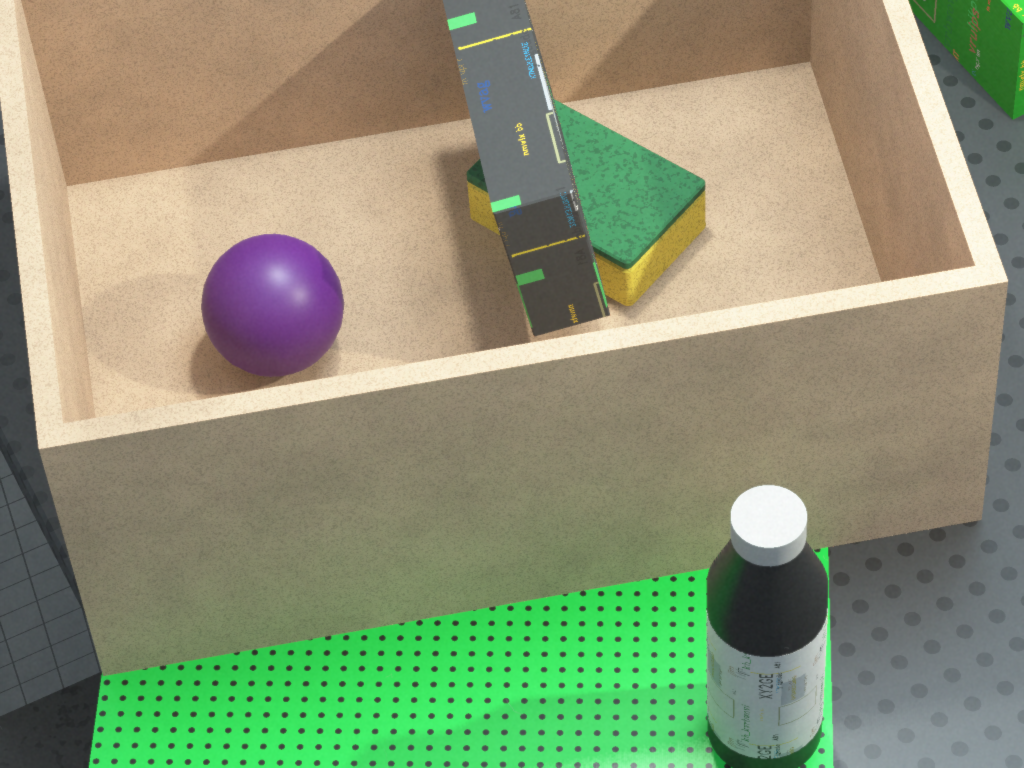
the bottle at (766,635) camera distance ... 1.29 meters
the ball at (272,305) distance to camera ... 1.47 meters
measured depth of pixel (130,59) ... 1.54 meters
range pixel (414,449) to pixel (130,59) ... 0.31 meters
measured depth of the box at (526,163) ... 1.43 meters
